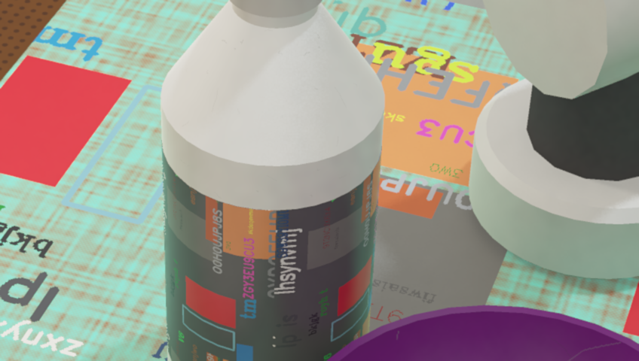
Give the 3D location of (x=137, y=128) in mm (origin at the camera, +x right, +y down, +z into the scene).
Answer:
(-74, -21, 754)

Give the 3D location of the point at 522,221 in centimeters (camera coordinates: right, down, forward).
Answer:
(7.5, 1.5, 68.5)

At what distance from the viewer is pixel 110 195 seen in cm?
72.1

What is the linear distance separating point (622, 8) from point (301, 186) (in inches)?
5.28

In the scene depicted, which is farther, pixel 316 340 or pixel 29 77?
pixel 29 77

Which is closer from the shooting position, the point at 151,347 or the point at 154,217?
the point at 151,347

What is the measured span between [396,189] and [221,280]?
0.16m

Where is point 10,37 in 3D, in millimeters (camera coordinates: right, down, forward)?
(-323, -150, 1942)

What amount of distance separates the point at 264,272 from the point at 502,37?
14.8cm

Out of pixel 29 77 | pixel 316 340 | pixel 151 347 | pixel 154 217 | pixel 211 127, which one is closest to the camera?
pixel 211 127

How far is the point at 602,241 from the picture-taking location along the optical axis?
67.6 centimetres

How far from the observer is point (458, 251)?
27.65 inches

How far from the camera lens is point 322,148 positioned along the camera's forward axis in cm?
55.1

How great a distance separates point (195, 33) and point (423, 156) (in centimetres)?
12.6

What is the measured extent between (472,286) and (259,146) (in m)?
0.17

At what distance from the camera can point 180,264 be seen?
592 mm

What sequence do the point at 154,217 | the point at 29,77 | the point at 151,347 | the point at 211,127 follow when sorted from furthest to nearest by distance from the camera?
the point at 29,77 > the point at 154,217 > the point at 151,347 > the point at 211,127

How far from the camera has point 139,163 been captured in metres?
0.74

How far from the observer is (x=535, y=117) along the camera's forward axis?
690 mm

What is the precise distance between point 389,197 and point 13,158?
150 mm

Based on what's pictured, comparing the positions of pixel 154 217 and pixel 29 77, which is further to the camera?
pixel 29 77

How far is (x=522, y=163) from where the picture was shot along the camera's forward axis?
2.260ft

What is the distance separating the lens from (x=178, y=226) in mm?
583
